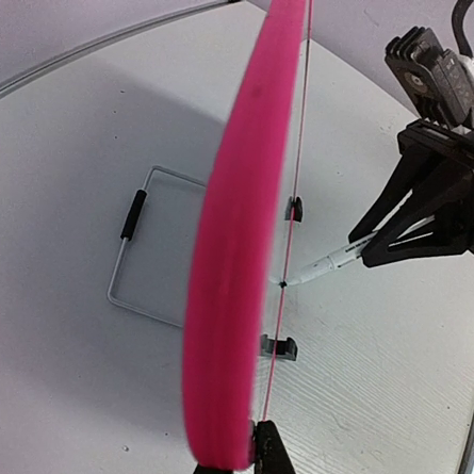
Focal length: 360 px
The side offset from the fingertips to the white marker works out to 5.7cm right.
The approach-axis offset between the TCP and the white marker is 12.2cm.
